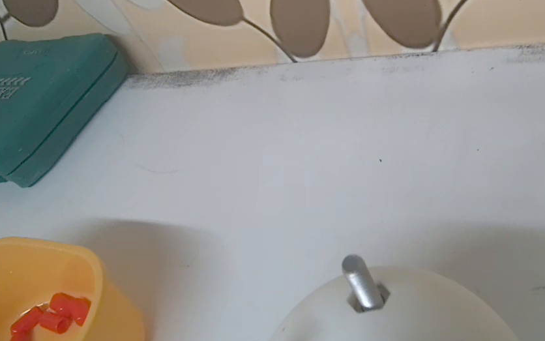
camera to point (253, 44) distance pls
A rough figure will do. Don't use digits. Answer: Twenty inches.
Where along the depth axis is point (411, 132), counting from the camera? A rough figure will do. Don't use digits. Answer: Fourteen inches.
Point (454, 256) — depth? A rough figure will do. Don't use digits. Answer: Eleven inches.
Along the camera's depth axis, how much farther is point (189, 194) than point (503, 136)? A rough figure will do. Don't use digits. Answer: Four inches.
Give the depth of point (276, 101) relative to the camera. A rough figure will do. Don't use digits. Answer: Eighteen inches.
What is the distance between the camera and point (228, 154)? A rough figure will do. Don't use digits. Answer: Seventeen inches.
